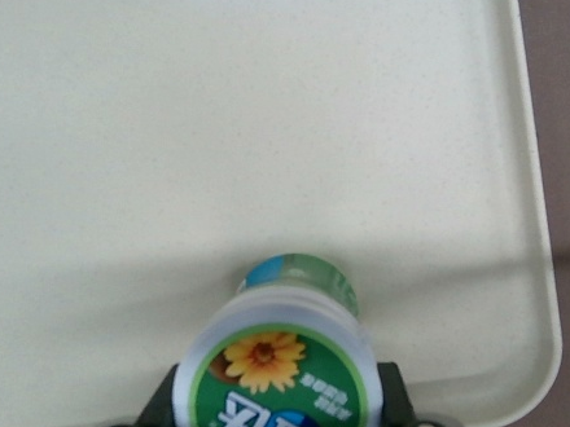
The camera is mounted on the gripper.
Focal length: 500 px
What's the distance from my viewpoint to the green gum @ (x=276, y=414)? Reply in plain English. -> 13.0 cm or so.
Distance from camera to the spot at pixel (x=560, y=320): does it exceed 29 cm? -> Nope
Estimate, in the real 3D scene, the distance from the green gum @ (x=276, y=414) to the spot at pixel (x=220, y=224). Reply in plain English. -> About 9.8 cm, straight-line.
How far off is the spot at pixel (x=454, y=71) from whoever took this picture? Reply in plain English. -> Roughly 19.3 cm from the viewpoint.
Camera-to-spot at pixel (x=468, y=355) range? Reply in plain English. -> 20.2 cm or so.
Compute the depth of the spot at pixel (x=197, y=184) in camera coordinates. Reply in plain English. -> The camera is 21.2 cm from the spot at pixel (x=197, y=184).
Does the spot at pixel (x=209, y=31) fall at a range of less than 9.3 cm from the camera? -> Nope
